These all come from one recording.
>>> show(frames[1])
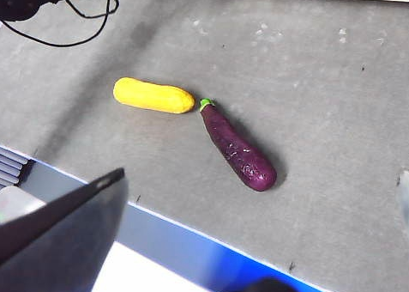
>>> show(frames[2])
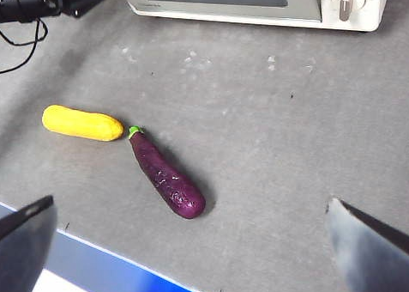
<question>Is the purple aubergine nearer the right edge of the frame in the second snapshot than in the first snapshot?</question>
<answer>no</answer>
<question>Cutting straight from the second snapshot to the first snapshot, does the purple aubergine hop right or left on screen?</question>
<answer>right</answer>
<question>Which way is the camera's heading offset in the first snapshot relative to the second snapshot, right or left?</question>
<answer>left</answer>
